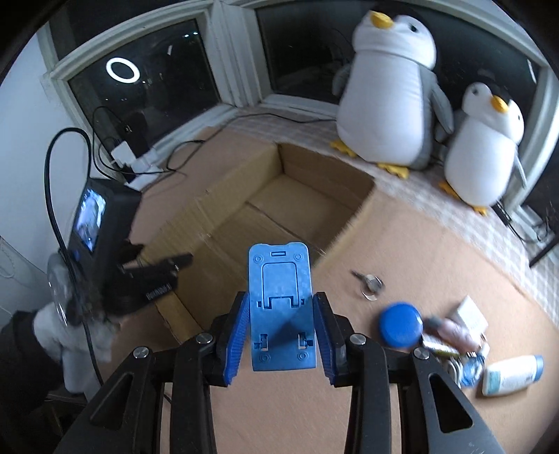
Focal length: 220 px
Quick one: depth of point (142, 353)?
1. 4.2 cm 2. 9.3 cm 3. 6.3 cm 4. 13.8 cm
3
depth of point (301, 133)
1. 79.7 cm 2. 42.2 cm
2
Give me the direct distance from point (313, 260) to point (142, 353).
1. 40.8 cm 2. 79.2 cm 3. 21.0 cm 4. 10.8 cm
3
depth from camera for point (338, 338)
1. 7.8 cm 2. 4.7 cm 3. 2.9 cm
1
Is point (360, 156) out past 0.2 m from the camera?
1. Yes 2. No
1
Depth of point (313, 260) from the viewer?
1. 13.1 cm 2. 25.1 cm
2
